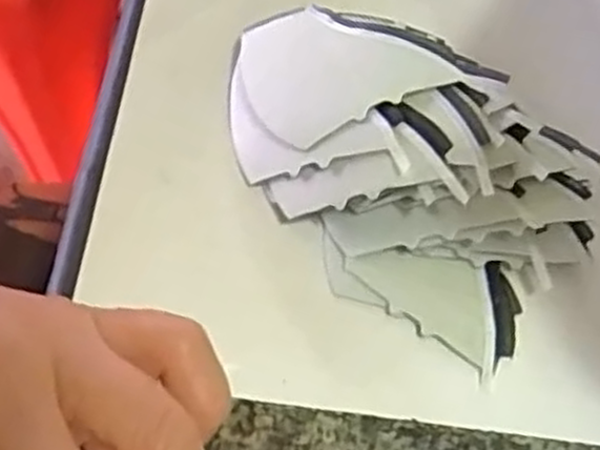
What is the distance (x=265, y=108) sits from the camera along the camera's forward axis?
325 mm

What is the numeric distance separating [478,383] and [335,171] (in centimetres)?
9.1

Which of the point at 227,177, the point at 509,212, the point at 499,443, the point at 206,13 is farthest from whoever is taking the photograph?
the point at 206,13

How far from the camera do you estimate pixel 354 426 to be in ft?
0.85

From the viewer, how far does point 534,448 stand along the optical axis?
25.5cm

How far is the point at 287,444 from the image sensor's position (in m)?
0.26

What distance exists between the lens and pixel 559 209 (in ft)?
0.97

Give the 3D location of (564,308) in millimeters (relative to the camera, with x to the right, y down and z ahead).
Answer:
(98, 31, 307)

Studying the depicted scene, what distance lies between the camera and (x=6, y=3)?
0.70 m

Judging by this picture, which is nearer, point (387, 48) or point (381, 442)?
point (381, 442)

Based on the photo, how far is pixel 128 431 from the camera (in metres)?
0.19

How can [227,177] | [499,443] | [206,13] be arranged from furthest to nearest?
1. [206,13]
2. [227,177]
3. [499,443]

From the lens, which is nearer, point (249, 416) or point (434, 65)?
point (249, 416)

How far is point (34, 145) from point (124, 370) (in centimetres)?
66.5

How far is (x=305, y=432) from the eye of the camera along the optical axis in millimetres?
259

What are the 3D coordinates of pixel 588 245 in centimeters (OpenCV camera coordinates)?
(10.9, 0.8, 31.2)

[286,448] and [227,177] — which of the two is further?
[227,177]

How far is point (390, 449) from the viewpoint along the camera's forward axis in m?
0.26

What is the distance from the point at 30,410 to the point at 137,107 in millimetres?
188

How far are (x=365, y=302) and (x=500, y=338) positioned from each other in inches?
2.00

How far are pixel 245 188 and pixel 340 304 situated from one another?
0.201ft

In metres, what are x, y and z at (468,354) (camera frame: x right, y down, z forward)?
(0.060, 0.046, 0.298)

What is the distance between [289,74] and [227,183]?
4.9 cm
